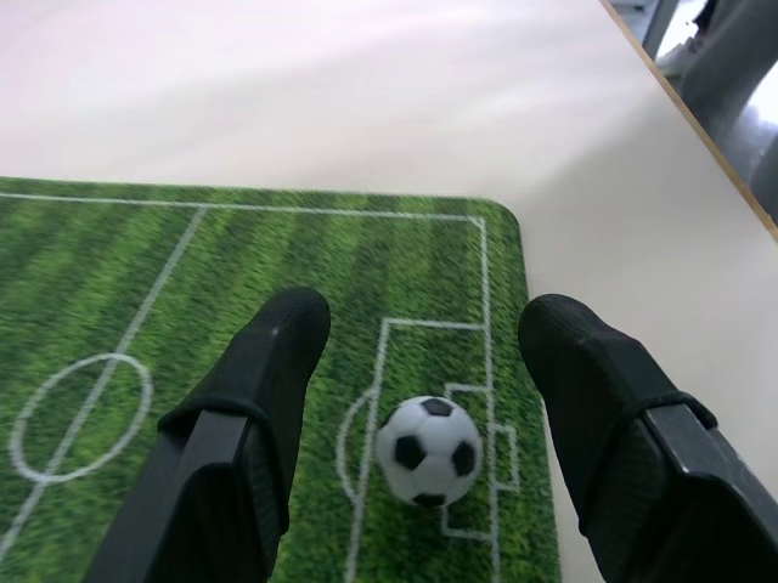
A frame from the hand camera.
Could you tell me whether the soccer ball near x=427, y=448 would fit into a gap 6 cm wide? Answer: yes
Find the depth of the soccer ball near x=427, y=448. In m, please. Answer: 0.108
